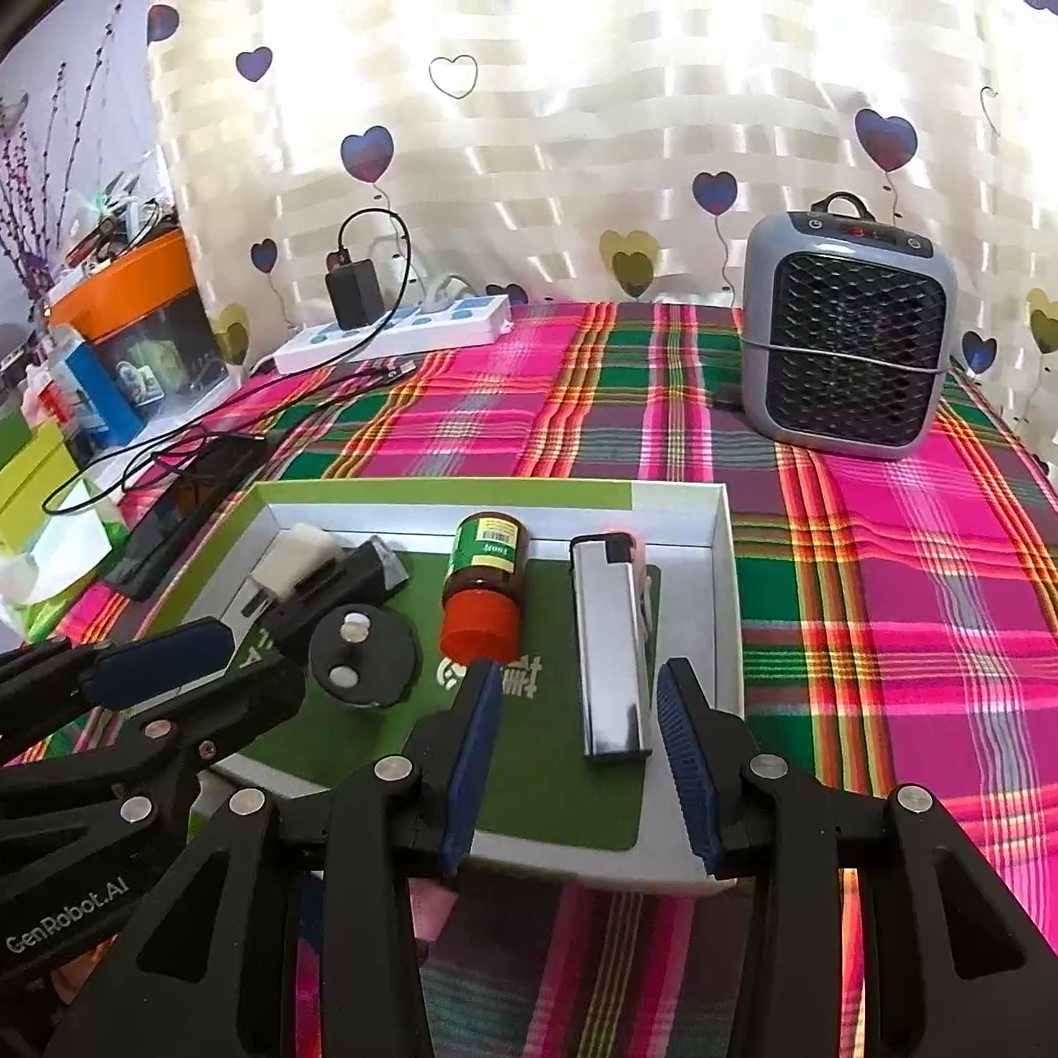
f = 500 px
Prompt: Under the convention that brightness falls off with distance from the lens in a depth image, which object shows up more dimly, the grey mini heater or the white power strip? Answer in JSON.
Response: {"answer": "the white power strip"}

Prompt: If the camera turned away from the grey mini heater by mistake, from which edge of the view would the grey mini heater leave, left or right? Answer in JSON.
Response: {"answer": "right"}

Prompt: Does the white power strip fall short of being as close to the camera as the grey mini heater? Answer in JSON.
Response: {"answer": "yes"}

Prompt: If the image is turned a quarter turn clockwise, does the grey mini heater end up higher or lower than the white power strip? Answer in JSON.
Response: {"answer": "lower"}

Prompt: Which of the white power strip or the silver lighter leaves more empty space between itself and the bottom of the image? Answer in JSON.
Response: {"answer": "the white power strip"}

